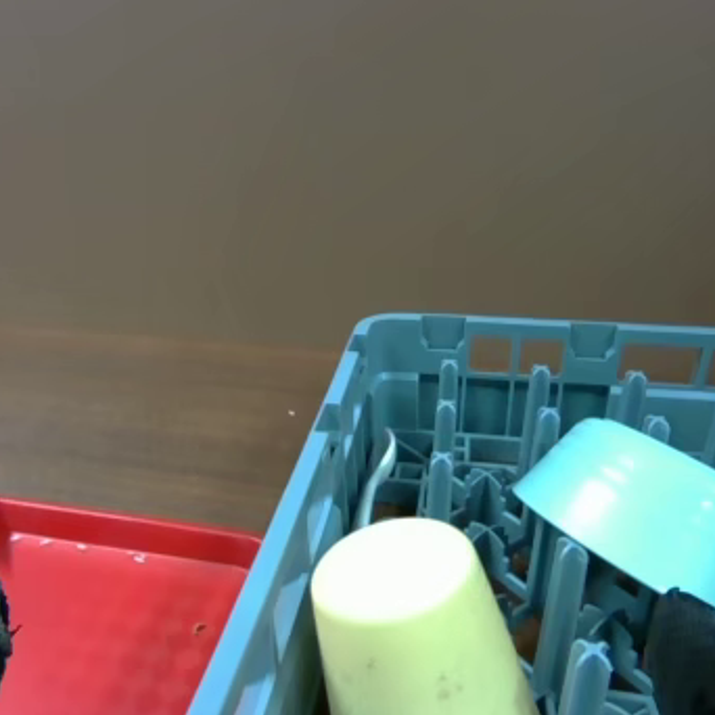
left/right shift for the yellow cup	right 29 millimeters
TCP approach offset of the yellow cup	78 millimeters
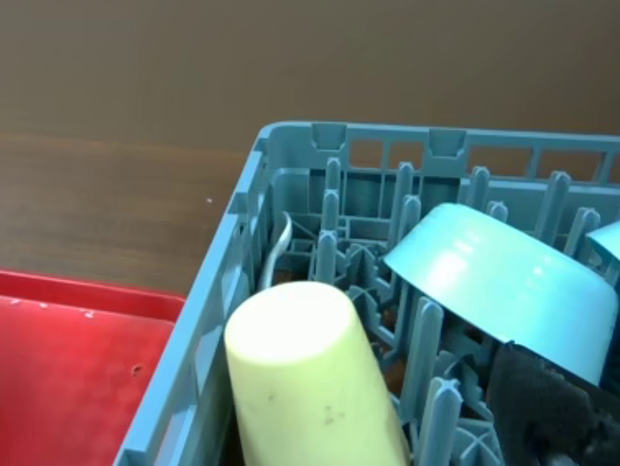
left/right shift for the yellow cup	right 29 millimeters
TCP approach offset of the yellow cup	78 millimeters
